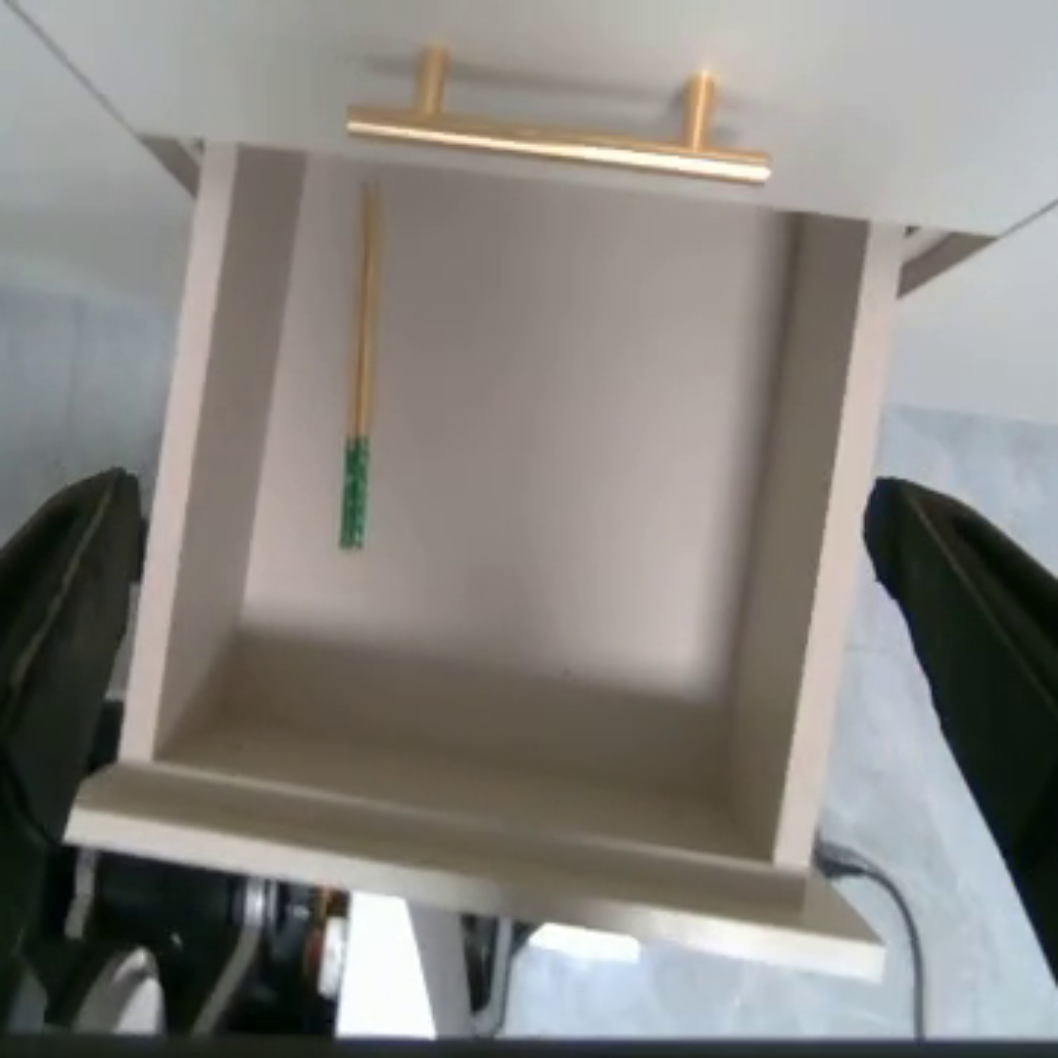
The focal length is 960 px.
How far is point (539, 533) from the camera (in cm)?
61.1
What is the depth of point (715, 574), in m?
0.600
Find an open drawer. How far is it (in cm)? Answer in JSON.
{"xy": [474, 794], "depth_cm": 53.4}
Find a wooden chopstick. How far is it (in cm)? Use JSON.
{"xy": [360, 371], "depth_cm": 61.4}
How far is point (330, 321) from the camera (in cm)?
61.2
